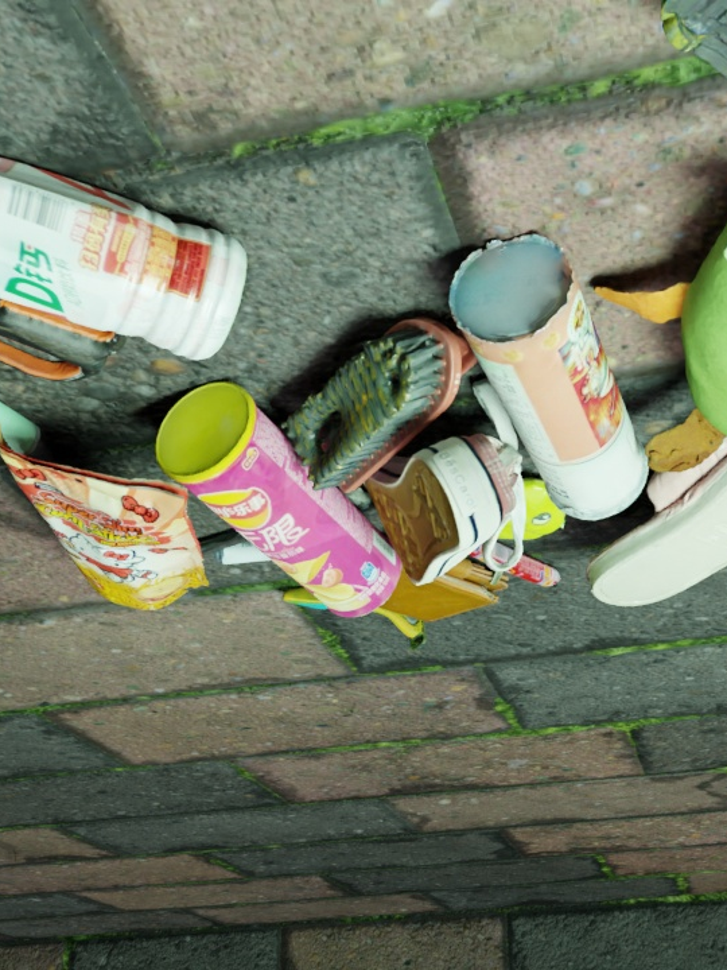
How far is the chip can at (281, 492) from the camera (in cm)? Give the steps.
Edge pixels: (173, 405), (394, 590)
Physical size across the line of sight ≈ 19.6 cm
Apparent size = √((394 - 173)² + (590 - 405)²) = 288 px
Focal length ≈ 1240 px
Distance = focal length × physical size / apparent size = 1240 × 19.6 / 288 = 84.4 cm
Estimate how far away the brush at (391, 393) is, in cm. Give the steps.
Edge pixels: (305, 466), (456, 332)
Physical size across the line of sight ≈ 12.3 cm
Apparent size = √((456 - 305)² + (466 - 332)²) = 202 px
Distance = focal length × physical size / apparent size = 1240 × 12.3 / 202 = 75.5 cm
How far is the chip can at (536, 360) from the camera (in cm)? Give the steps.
Edge pixels: (487, 241), (610, 517)
Physical size across the line of sight ≈ 17.9 cm
Apparent size = √((610 - 487)² + (517 - 241)²) = 302 px
Distance = focal length × physical size / apparent size = 1240 × 17.9 / 302 = 73.5 cm
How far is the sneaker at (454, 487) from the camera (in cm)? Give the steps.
Edge pixels: (389, 541), (514, 435)
Physical size across the line of sight ≈ 10.6 cm
Apparent size = √((514 - 389)² + (541 - 435)²) = 164 px
Distance = focal length × physical size / apparent size = 1240 × 10.6 / 164 = 80.1 cm
